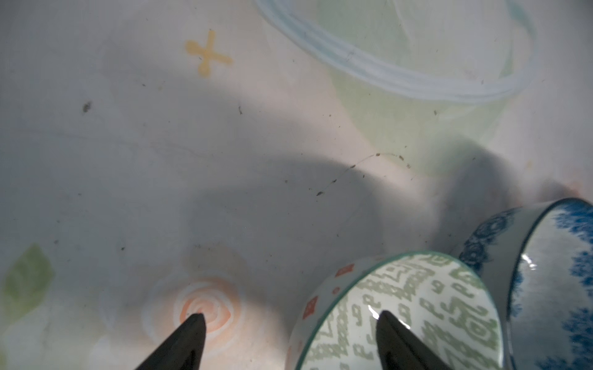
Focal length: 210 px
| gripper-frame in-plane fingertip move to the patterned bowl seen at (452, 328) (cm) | right: 9.4, down: 3.0 |
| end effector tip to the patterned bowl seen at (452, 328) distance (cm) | 10.0 |
